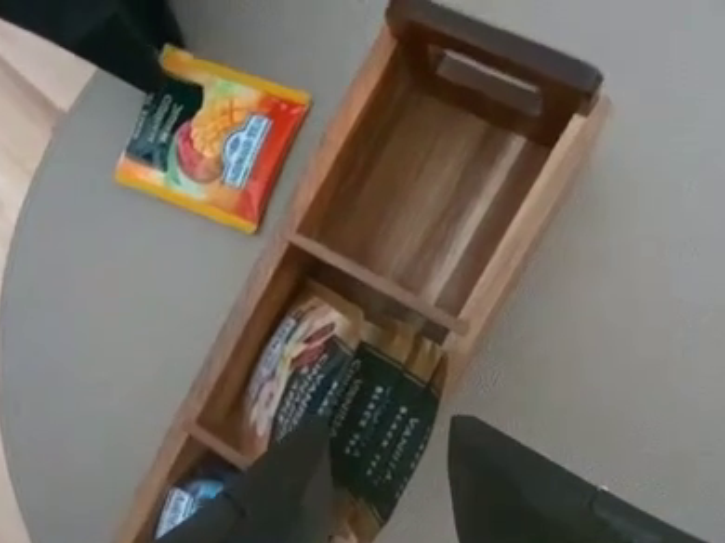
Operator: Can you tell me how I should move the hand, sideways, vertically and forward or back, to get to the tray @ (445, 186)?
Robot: It's 3.1 centimetres right, 2.9 centimetres up and 14.4 centimetres forward.
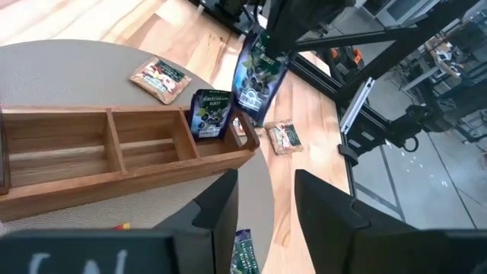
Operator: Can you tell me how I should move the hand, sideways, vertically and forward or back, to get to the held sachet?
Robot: It's 0.2 centimetres left, 4.1 centimetres up and 12.3 centimetres forward.
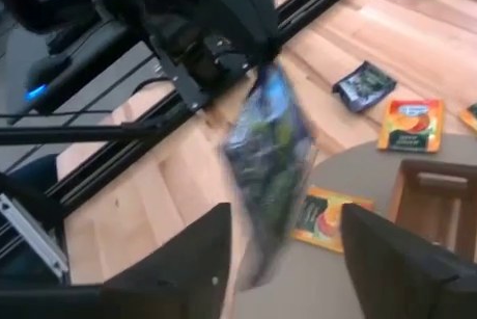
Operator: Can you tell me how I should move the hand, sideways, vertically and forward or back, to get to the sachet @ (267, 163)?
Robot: It's 0.8 centimetres left, 1.3 centimetres up and 1.4 centimetres forward.
